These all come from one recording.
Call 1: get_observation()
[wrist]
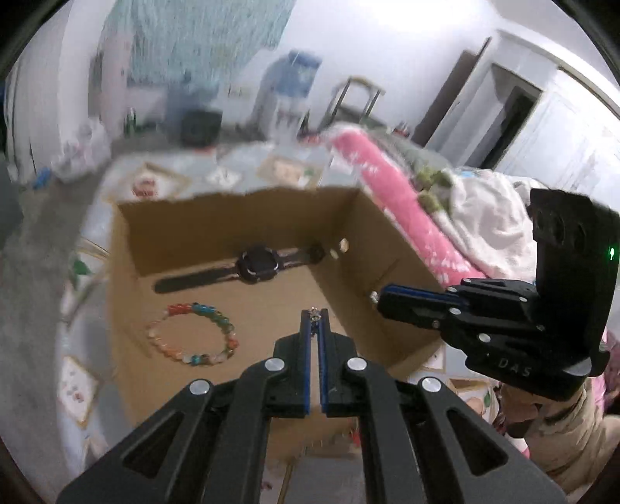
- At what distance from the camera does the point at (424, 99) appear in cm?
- roughly 173.8 cm
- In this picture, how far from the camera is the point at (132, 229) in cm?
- roughly 17.3 cm
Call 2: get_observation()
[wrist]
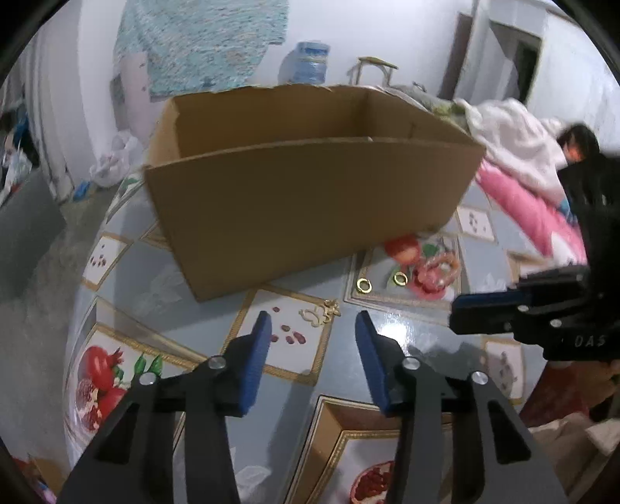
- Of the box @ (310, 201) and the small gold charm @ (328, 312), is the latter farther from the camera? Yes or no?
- yes
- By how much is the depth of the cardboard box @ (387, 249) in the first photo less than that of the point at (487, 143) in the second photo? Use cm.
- 10.8 cm
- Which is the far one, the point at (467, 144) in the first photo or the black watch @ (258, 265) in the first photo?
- the point at (467, 144) in the first photo
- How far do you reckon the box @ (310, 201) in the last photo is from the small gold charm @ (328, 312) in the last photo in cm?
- roughly 8.0 cm
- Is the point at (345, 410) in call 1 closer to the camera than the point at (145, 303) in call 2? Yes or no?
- yes
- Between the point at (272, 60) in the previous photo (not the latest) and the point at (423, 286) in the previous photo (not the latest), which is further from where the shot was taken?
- the point at (272, 60) in the previous photo (not the latest)
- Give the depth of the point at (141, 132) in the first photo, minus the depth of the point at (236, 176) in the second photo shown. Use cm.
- 103.1 cm
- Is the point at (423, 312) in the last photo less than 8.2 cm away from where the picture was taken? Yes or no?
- no
